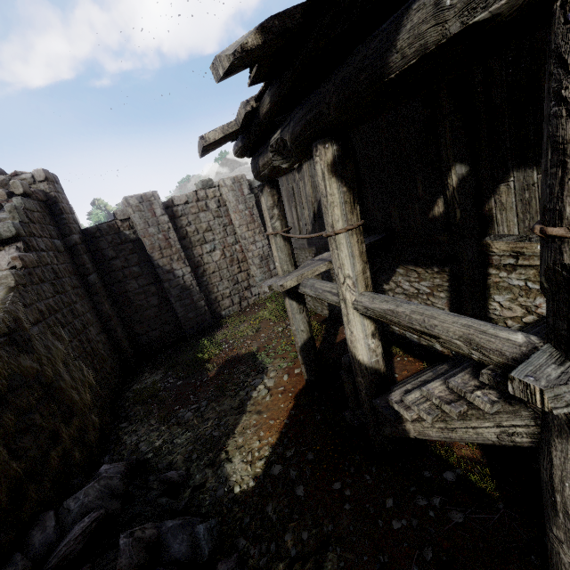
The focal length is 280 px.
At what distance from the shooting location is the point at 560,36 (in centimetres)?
131

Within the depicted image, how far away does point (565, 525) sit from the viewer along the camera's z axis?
1809mm

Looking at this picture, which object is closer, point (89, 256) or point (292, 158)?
point (292, 158)

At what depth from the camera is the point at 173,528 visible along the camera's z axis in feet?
12.8

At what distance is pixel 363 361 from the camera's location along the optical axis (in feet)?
12.4

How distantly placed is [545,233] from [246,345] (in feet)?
30.1

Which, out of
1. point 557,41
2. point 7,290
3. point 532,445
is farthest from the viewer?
point 7,290

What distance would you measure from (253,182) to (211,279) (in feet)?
17.8

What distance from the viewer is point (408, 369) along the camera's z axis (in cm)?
591

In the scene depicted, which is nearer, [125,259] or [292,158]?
[292,158]

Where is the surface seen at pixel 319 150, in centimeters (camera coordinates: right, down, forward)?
(38, -148, 315)

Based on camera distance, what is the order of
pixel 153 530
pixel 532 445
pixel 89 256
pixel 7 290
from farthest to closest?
pixel 89 256 > pixel 7 290 > pixel 153 530 > pixel 532 445

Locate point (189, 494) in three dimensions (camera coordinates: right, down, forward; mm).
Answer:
(-1587, 3476, 4723)

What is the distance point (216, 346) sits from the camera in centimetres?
1077

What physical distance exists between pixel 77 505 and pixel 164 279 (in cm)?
885

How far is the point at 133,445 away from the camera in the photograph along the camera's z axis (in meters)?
6.44

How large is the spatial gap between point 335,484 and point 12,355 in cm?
599

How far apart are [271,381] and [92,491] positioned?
3891mm

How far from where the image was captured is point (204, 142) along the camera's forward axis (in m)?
3.96

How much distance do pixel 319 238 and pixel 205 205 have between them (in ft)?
23.8

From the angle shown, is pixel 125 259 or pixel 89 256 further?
pixel 125 259

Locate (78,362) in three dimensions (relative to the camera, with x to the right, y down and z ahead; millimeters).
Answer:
(-5316, 1986, 7348)

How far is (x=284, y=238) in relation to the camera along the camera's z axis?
546 cm
